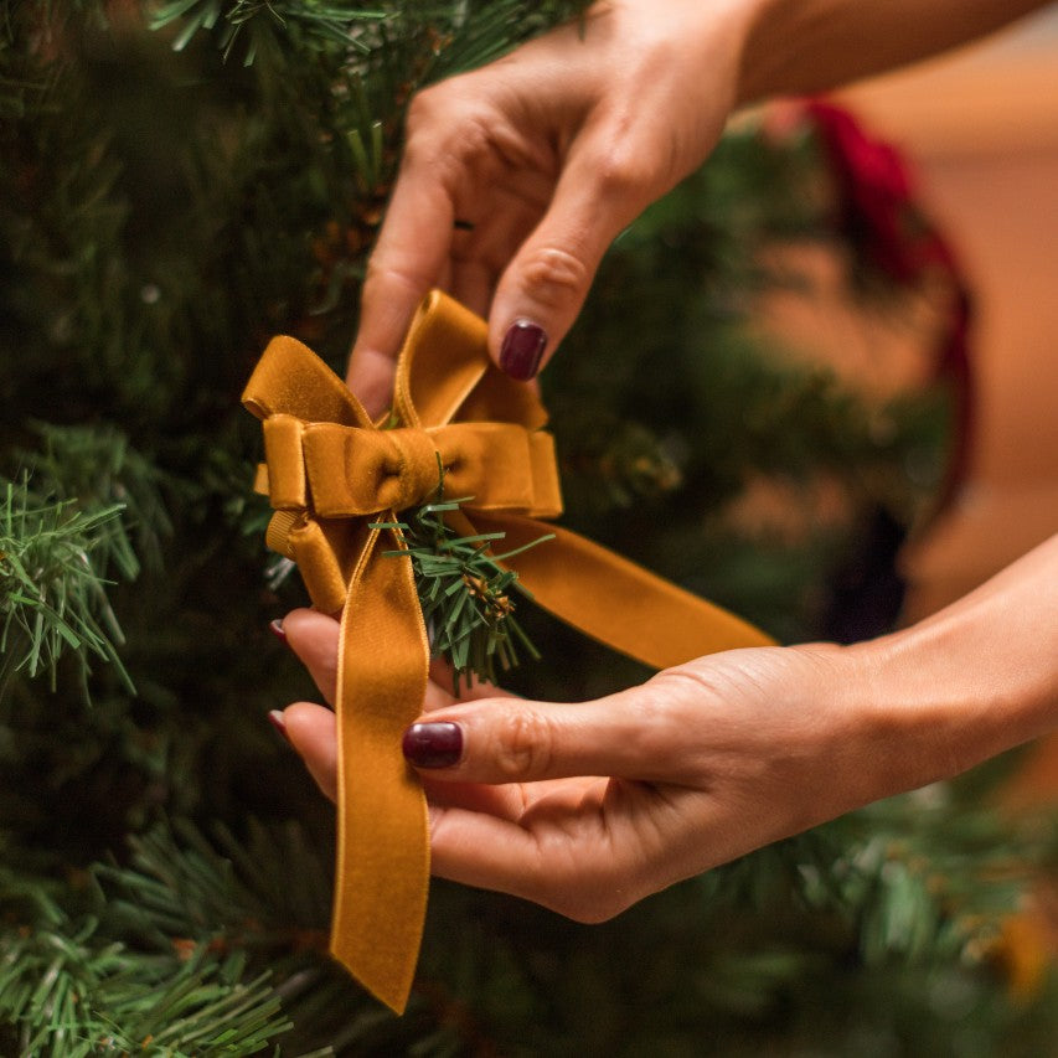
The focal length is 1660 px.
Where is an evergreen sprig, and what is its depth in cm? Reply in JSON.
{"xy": [464, 592], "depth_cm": 39.9}
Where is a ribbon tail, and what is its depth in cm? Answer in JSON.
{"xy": [380, 779], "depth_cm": 39.1}
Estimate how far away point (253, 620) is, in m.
0.458
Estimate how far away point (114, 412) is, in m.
0.454
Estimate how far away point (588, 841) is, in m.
0.408
